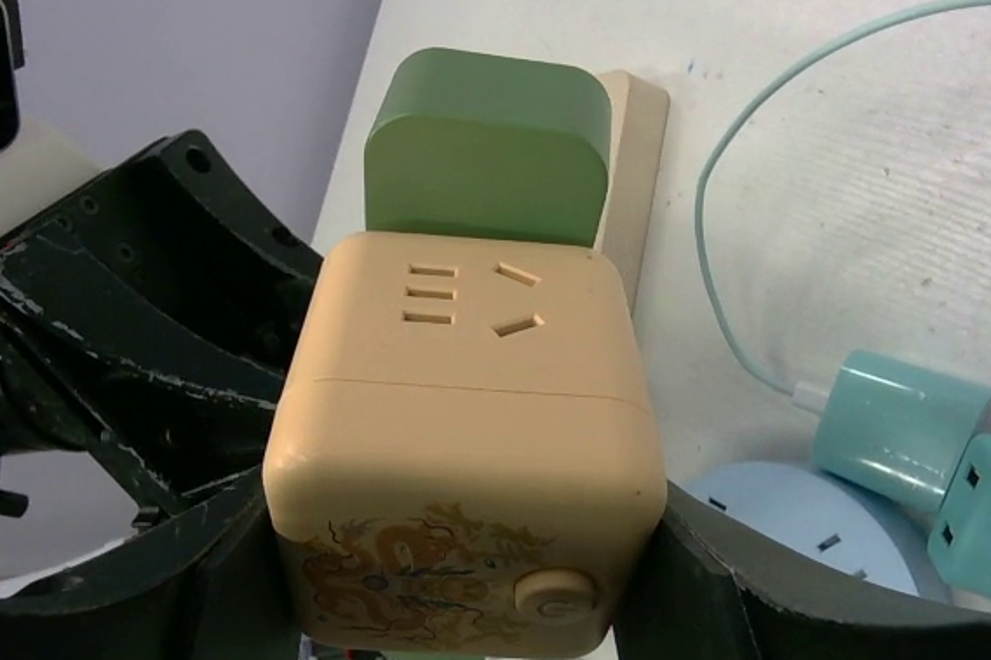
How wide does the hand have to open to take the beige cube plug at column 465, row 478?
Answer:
54 mm
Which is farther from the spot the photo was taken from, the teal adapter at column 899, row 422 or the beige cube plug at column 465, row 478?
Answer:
the teal adapter
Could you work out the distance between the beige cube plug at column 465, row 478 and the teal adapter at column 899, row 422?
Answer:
179 mm
